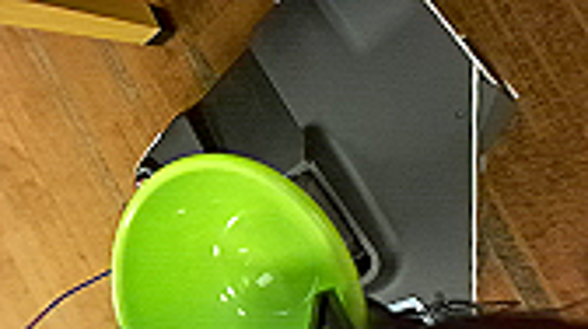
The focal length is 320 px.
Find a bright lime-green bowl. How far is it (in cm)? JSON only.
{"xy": [229, 250], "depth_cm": 16.5}
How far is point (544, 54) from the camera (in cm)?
54.9
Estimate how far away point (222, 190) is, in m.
0.149
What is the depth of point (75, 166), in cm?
125.1
